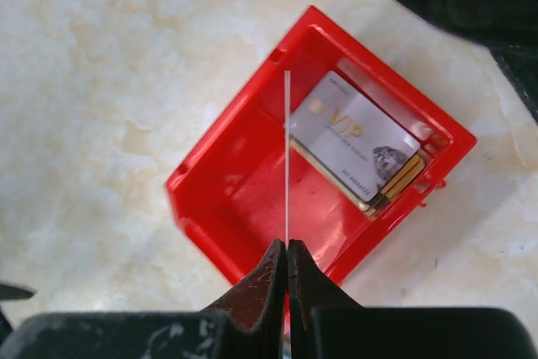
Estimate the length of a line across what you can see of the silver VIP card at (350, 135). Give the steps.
Physical size ≈ 8.4 cm
Edge pixels: (307, 96), (394, 175)
Size in pixels = sqrt((394 - 307)^2 + (175 - 96)^2) = 118 px
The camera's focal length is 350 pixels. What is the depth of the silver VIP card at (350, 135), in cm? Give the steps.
Depth = focal length * physical size / size in pixels = 350 * 8.4 / 118 = 24.9 cm
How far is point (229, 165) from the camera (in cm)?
24.9
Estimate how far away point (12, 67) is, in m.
0.366
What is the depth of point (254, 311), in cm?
7.5
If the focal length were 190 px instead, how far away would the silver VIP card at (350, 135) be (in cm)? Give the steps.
Depth = focal length * physical size / size in pixels = 190 * 8.4 / 118 = 13.5 cm
